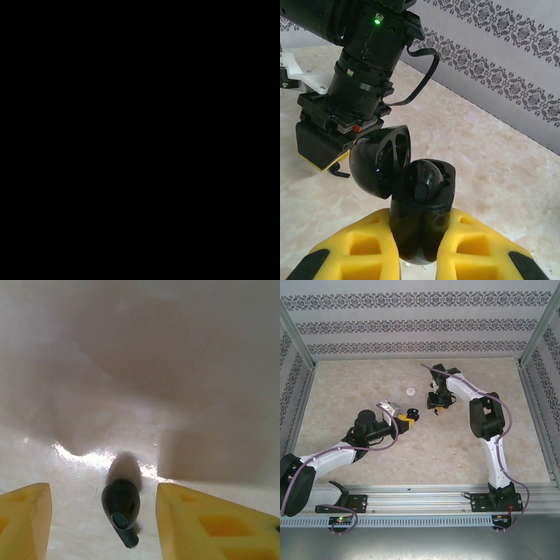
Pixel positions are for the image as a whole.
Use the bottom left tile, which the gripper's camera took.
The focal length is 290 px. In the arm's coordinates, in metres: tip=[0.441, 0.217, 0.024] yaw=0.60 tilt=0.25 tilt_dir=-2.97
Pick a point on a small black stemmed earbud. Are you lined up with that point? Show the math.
Small black stemmed earbud: pixel (121, 502)
Where the gripper would land: (107, 486)
Error right in the picture ≈ 0.006 m
Error up in the picture ≈ -0.003 m
Picture right, in the arm's axes = (cos(yaw), sin(yaw)) = (cos(0.60), sin(0.60)) = (0.825, 0.565)
Picture up, in the arm's axes = (-sin(yaw), cos(yaw)) = (-0.565, 0.825)
Move = error right * picture right + error up * picture up = 0.006 * (0.825, 0.565) + (-0.003) * (-0.565, 0.825) = (0.007, 0.001) m
New position = tip + move = (0.441, 0.217) + (0.007, 0.001) = (0.448, 0.218) m
Length of the move = sqrt(0.007^2 + 0.001^2) = 0.007 m
Lined up (within 0.02 m)? 0.007 < 0.02, so yes
